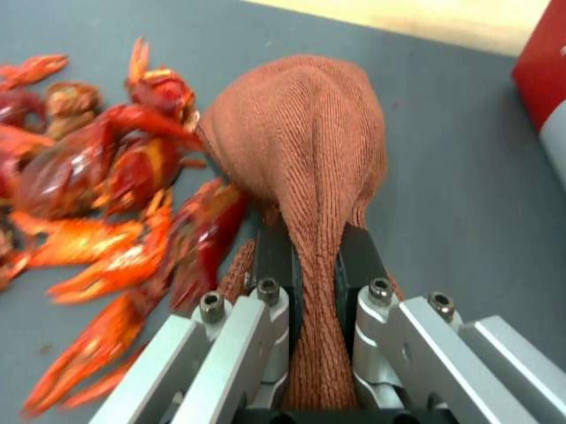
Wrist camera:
The point at 257,40 is more remote from the camera than the rust-brown towel near 307,135 by 0.159 metres.
The estimated depth of the point at 34,311 from the camera is 0.132 metres.
The distance between the lens and the point at 35,216 is 0.143 metres.
From the viewpoint of this photo, the point at 327,37 is 0.290 metres away.
distance from the rust-brown towel near 307,135 to the point at 35,216 is roughly 0.139 metres
Measured point to point, the point at 34,311 and the point at 327,37 are 0.281 metres apart.
The distance between the camera and the point at 424,344 comes out to 0.068 metres.
